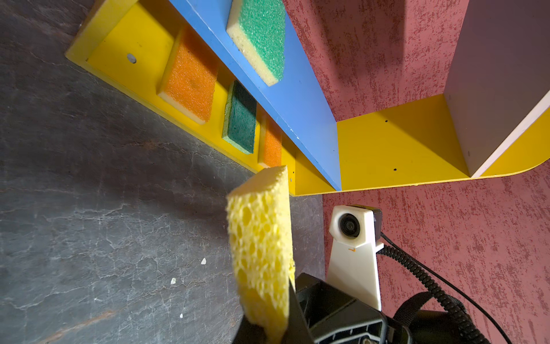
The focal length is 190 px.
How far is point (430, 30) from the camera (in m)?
0.460
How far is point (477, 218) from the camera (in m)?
0.625
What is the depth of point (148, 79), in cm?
23.8
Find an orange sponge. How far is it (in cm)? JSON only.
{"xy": [188, 84], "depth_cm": 26.4}
